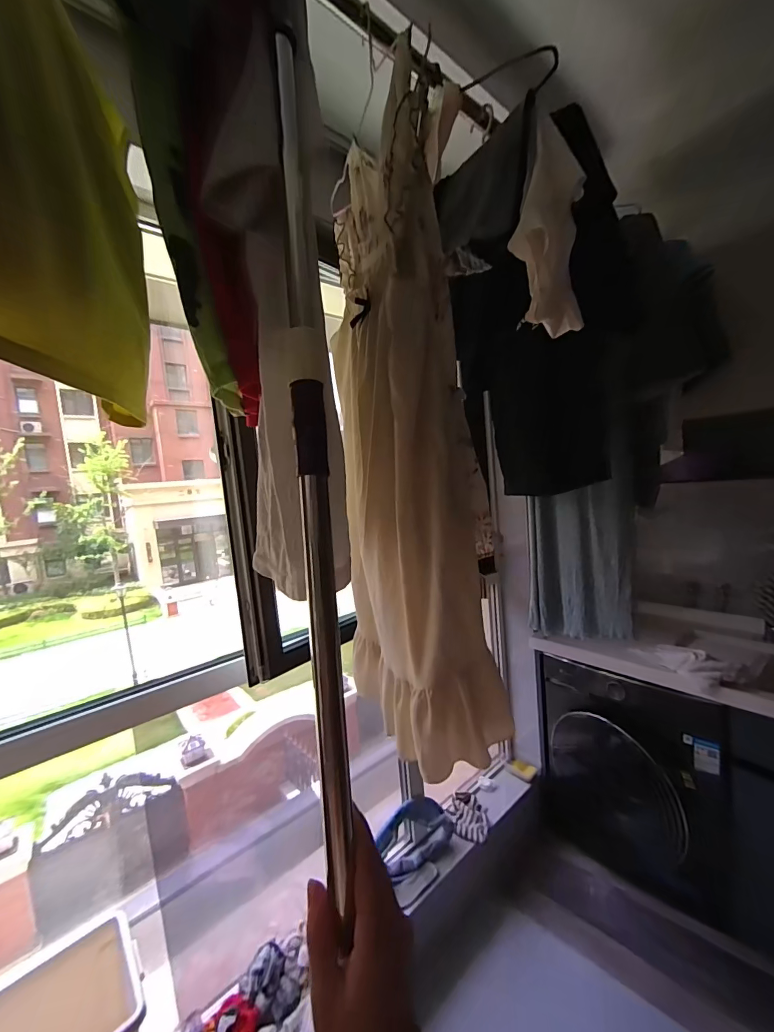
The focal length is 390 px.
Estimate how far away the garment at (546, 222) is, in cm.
57.3
